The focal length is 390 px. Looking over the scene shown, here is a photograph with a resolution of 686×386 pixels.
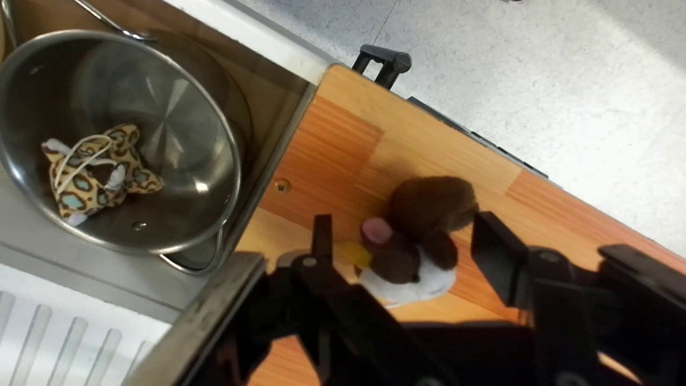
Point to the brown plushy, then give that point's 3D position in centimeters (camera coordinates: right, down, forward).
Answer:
(429, 209), at (3.8, 0.7, 17.1)

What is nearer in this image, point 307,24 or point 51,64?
point 51,64

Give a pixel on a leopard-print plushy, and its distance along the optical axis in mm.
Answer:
[102,179], 231 mm

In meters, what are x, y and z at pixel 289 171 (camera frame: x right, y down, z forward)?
(-0.023, -0.010, 0.170)

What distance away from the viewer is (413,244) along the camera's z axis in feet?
0.58

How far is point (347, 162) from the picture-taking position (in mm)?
169

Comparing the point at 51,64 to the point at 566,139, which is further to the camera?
the point at 566,139

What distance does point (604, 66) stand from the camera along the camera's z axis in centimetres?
77.6

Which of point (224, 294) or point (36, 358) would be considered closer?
point (224, 294)

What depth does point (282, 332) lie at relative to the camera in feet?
0.38

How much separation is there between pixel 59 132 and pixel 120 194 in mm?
47

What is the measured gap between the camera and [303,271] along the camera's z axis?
117 millimetres

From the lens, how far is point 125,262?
0.21m

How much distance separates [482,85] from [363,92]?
2.250 feet

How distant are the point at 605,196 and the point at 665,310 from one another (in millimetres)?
936

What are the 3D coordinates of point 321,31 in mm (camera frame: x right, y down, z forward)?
(-36, -292, 706)

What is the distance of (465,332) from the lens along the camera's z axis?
3.68 inches

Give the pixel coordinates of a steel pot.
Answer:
[177, 108]

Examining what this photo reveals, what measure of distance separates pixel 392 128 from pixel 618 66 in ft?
2.76

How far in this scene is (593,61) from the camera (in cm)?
77.0
